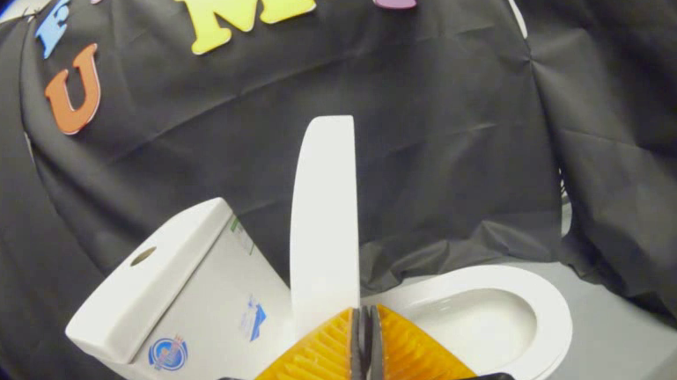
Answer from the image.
Operator: For this image, determine the depth of the seat seen at (x=548, y=316). I need it in millimeters. A rough figure will do.
Robot: 325mm.
Operator: What is the range offset of point (x=406, y=261) behind the bowl seen at (x=486, y=324)? I need it in millimeters. A rough figure will do.
Robot: 732mm.
Operator: does the camera sit more than 3000mm from point (x=500, y=260)
Return a boolean.
Robot: False
